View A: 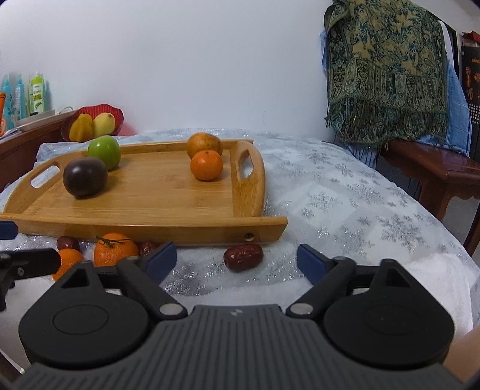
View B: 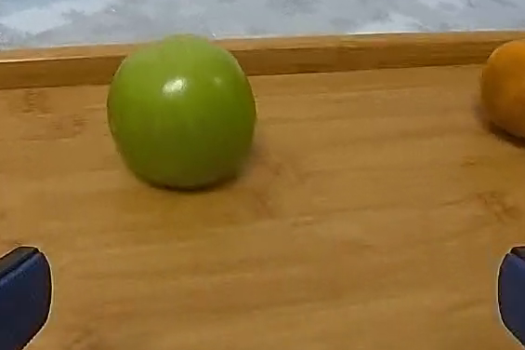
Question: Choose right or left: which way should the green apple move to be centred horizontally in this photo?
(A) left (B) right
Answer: (B)

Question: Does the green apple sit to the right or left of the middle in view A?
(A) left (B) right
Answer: (A)

